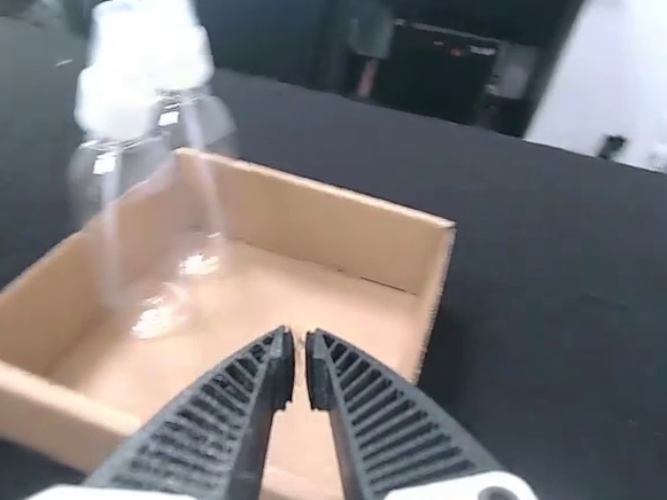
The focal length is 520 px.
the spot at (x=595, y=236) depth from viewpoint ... 340 mm
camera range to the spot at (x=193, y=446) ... 91 mm
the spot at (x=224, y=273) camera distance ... 283 mm
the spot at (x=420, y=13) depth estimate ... 1577 mm
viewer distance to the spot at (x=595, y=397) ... 249 mm
